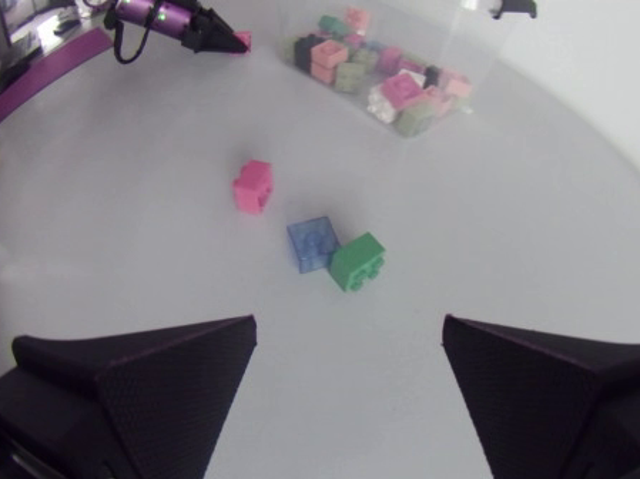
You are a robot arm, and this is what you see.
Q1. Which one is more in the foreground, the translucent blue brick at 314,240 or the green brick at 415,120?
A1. The translucent blue brick

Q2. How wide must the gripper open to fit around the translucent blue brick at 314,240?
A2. ~3 cm

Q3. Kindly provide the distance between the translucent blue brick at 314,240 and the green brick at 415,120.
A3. ~17 cm

